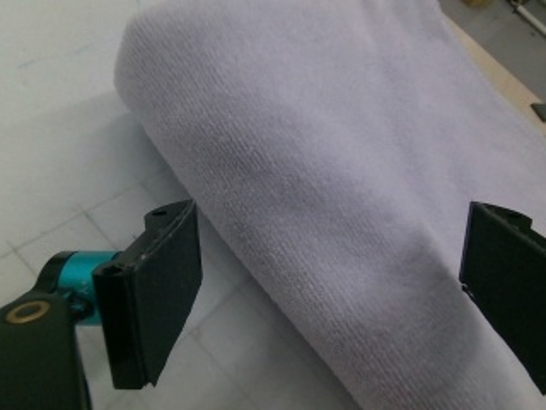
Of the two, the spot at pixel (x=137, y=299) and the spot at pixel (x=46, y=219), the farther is the spot at pixel (x=46, y=219).
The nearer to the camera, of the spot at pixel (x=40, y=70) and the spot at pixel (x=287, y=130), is the spot at pixel (x=287, y=130).
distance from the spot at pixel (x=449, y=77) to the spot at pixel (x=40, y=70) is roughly 18 cm
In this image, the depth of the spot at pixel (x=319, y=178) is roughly 10 cm.
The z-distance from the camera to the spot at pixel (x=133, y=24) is 10 cm.
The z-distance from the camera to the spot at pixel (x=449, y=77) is 18 cm.
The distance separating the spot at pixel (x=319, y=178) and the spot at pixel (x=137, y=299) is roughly 6 cm.
